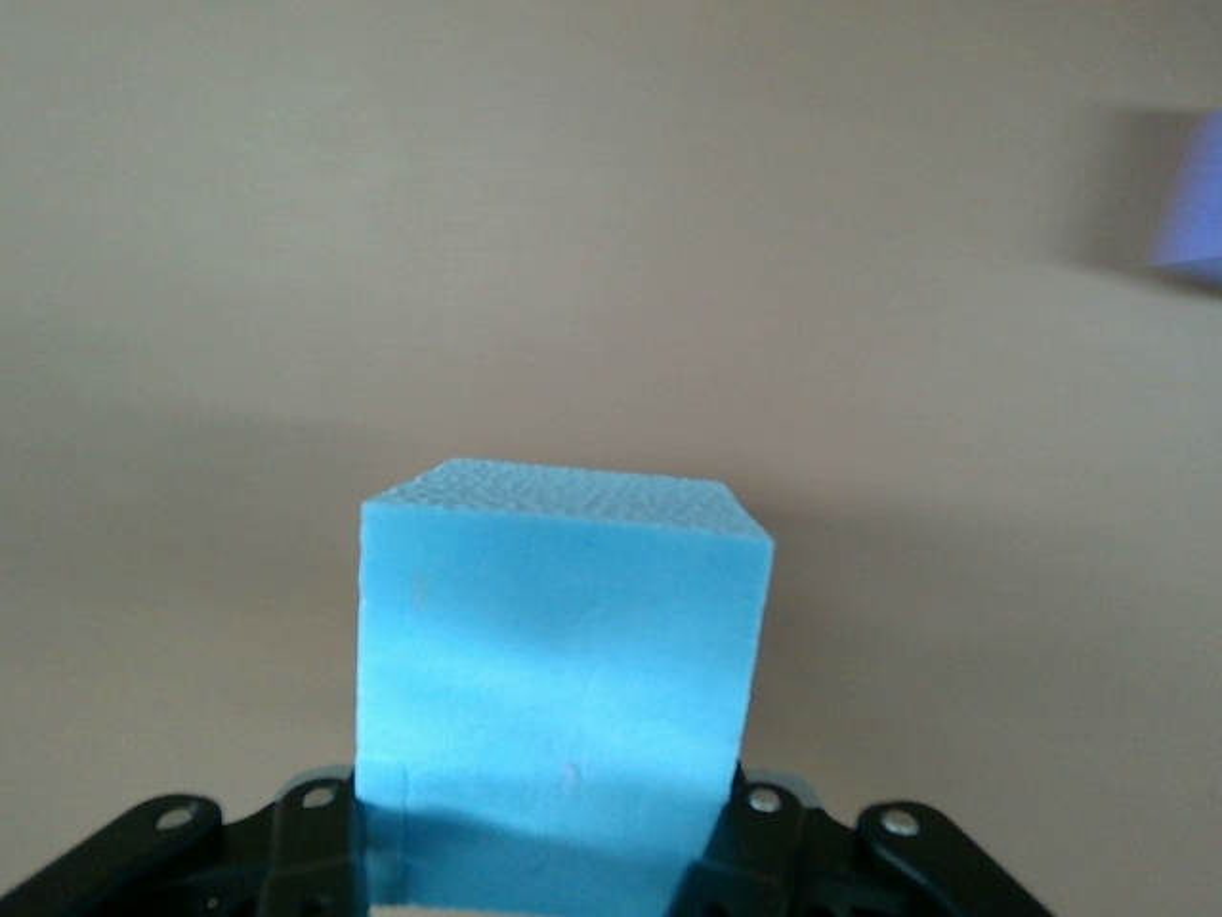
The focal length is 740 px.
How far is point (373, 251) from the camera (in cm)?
29.4
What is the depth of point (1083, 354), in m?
0.304
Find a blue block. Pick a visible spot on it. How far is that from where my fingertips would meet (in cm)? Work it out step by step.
Where the fingertips would meet: at (567, 730), depth ≈ 16.4 cm
Blue block: at (558, 640), depth ≈ 10.7 cm
Forward = object depth - fingertip depth = 10.7 - 16.4 = -5.7 cm
Right of the fingertips ≈ 0.2 cm
Down from the fingertips ≈ -3.4 cm
Total distance = √(forward² + right² + down²) = √((-5.7)² + 0.2² + (-3.4)²) = 6.6 cm
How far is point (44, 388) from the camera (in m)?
0.300
